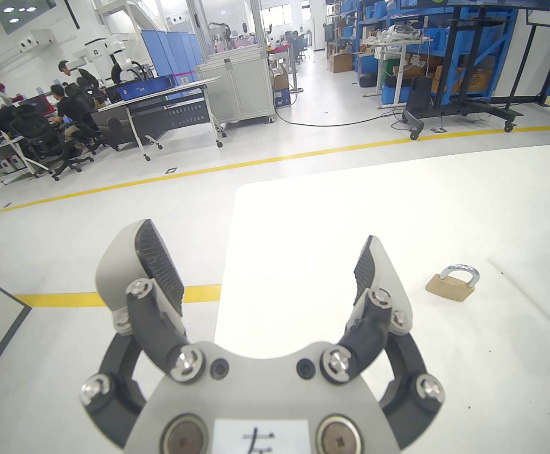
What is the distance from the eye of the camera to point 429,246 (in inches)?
12.54

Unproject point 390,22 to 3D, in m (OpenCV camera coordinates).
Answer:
(1.960, -3.259, 2.962)

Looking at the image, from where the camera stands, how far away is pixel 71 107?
308.0 cm

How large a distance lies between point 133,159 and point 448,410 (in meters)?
3.623

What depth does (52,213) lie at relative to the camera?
86.31 inches

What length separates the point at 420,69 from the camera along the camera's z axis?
2193 mm

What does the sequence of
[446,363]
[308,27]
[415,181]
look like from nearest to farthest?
[446,363], [415,181], [308,27]

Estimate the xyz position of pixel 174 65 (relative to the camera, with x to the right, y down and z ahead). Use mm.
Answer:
(-2608, -4509, 5486)

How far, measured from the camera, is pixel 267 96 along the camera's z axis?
9.271 feet

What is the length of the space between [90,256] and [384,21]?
5.520 meters

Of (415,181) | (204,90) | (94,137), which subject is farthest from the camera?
(94,137)

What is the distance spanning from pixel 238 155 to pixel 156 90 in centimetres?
120.5

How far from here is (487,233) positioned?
31.4cm

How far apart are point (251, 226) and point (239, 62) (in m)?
3.050

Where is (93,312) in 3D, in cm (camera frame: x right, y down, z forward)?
(-105.7, 51.5, 118.3)

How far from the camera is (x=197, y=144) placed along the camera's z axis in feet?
9.130

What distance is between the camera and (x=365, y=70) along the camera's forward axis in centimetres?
356.6

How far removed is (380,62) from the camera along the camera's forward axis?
280.4 centimetres

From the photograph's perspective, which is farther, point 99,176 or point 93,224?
point 99,176

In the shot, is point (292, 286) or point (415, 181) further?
point (415, 181)

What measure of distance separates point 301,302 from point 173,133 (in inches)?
150.02

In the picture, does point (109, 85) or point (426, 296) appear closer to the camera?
point (426, 296)

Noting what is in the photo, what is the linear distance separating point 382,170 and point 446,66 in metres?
2.252
